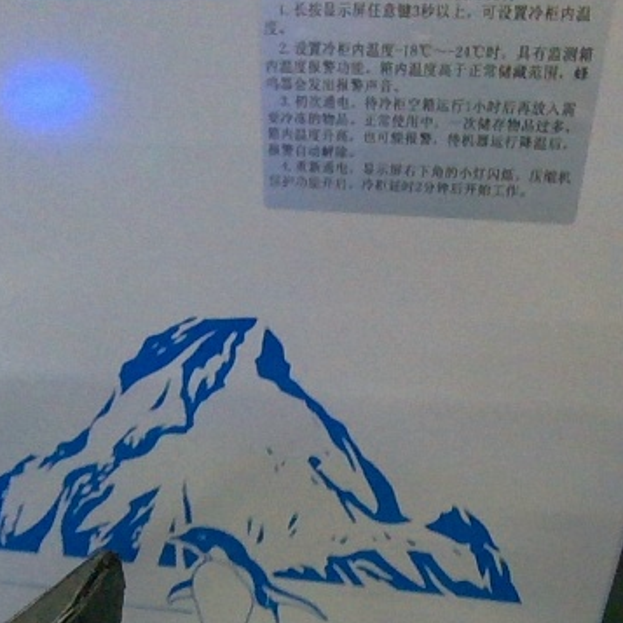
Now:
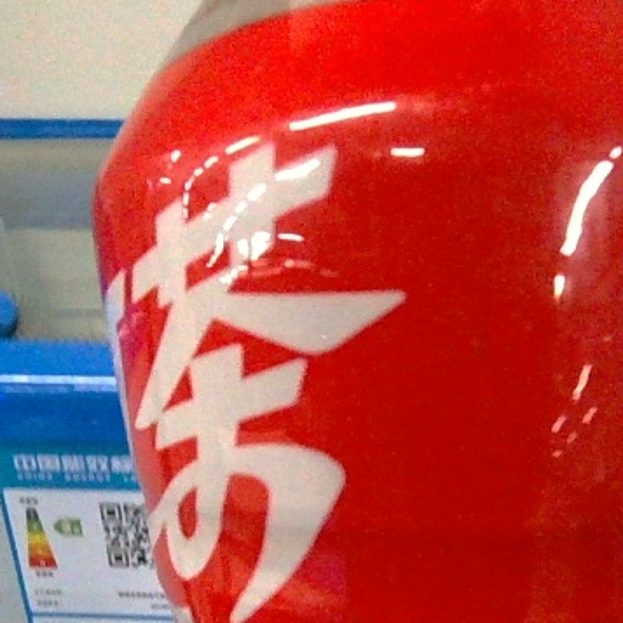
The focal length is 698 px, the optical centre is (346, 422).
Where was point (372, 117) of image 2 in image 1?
out of view
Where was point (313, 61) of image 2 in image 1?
out of view
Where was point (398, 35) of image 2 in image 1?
out of view
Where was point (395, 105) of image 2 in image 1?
out of view
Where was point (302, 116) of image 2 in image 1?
out of view
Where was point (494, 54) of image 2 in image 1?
out of view
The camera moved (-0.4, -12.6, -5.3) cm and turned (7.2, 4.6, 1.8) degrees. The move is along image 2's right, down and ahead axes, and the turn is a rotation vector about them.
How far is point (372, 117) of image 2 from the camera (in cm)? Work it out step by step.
Match in image 1: out of view, so can't triangulate
Depth by eye ≈ 5.5 cm
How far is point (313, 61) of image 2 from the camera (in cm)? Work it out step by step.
Match in image 1: out of view, so can't triangulate
Depth by eye ≈ 5.7 cm
